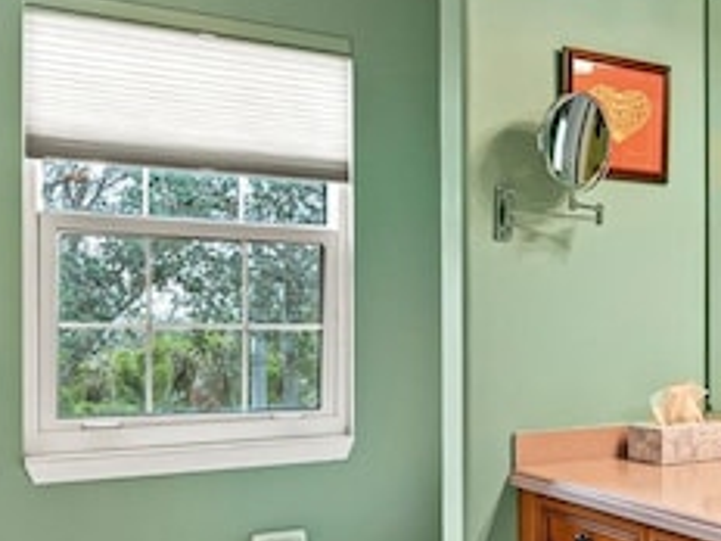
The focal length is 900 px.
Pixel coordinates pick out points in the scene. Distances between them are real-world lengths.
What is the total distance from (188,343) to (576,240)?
4.23 ft

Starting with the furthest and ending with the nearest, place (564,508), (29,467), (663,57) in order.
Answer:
(29,467), (663,57), (564,508)

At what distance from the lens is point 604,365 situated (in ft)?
6.86

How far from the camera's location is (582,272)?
6.81 feet

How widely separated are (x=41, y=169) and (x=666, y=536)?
6.49 ft

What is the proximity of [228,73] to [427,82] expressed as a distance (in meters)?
0.64

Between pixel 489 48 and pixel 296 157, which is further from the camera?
pixel 296 157

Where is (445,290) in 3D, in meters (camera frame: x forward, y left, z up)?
(2.09, -0.21, -0.05)

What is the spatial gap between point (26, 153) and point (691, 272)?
180cm

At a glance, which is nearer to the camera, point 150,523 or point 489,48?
point 489,48

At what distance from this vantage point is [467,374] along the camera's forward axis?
1960 mm

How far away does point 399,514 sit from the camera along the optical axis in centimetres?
297

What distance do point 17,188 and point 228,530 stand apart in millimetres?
1118

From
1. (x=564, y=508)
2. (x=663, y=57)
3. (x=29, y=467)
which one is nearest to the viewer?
(x=564, y=508)

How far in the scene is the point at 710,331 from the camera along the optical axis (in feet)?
7.25

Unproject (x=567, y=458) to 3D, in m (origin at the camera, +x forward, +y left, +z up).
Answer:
(2.03, -0.49, -0.44)

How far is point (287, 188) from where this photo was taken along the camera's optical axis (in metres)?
2.96

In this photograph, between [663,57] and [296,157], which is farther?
[296,157]

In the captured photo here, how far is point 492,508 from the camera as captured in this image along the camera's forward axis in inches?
78.0

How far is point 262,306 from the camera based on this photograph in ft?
9.57

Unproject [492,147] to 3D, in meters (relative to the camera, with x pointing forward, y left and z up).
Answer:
(2.02, -0.31, 0.27)

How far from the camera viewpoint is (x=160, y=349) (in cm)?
281

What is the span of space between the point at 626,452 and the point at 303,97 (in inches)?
60.0
